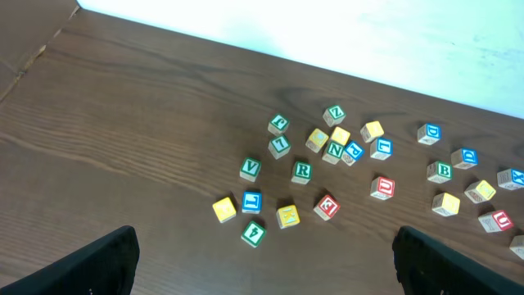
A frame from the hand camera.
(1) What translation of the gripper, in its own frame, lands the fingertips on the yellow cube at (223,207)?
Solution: left: 6.7 centimetres, down: 20.9 centimetres, forward: 27.9 centimetres
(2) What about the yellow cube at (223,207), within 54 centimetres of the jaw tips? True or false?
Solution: true
